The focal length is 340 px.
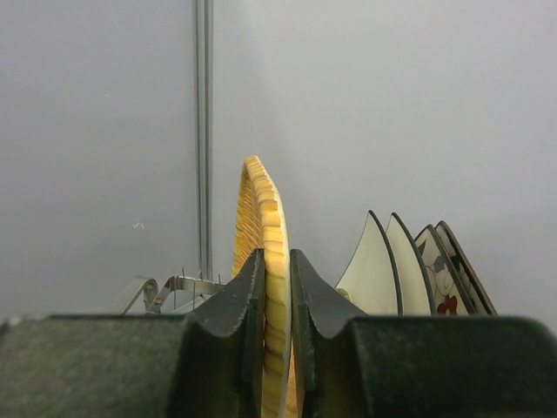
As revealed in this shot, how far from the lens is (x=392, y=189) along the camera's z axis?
0.576 metres

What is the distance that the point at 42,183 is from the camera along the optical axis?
0.632 meters

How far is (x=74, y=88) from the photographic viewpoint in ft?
2.022

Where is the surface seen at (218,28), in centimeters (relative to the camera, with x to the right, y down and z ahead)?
(-13.8, -39.7, 72.9)

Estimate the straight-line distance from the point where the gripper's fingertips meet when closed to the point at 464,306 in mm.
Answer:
223

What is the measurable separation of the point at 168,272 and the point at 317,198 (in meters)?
0.510

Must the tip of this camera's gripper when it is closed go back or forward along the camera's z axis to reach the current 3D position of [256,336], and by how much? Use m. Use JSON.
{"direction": "back", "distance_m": 0.067}

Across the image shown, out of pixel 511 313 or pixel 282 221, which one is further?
pixel 511 313

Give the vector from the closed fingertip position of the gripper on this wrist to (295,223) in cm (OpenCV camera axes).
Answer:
(3.1, 0.4, 60.0)

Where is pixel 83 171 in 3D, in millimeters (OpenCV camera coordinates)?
(-400, -84, 680)

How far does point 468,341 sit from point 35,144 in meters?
0.744

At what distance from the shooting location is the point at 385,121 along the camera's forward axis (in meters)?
0.550

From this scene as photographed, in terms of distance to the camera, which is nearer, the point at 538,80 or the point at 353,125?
the point at 538,80

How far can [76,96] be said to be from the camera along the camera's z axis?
24.53 inches

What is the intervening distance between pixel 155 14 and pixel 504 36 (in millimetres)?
611

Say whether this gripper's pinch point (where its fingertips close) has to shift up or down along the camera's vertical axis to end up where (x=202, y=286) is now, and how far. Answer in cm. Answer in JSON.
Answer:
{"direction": "down", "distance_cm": 9.7}

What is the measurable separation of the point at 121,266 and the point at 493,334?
0.909 metres

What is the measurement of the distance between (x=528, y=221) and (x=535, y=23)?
0.246m

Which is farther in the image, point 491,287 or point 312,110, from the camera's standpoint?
point 312,110

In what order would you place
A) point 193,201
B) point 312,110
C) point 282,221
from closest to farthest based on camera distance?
point 282,221
point 312,110
point 193,201

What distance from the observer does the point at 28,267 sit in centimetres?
67.1

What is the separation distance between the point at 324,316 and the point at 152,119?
76.9cm

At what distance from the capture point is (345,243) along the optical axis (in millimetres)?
676

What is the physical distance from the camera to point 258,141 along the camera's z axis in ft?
2.461

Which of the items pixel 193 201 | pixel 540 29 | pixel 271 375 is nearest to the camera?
pixel 271 375

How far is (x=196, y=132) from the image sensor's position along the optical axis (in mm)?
845

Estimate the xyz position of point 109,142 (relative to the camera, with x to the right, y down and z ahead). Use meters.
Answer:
(-0.356, -0.145, 0.697)
